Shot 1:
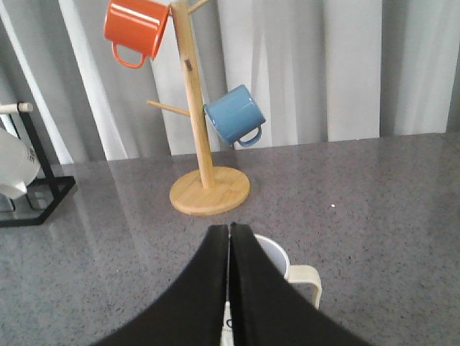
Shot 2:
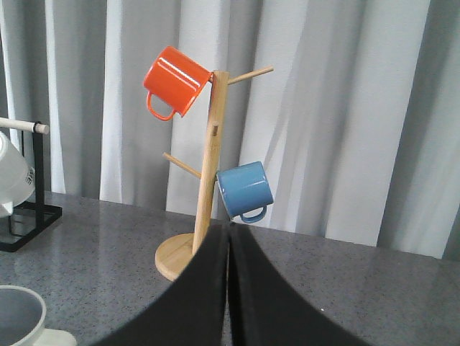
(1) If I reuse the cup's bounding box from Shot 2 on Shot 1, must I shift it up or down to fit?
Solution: Up
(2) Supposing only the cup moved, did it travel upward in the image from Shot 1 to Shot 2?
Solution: No
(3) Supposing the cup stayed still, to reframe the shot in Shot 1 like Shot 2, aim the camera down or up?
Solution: Up
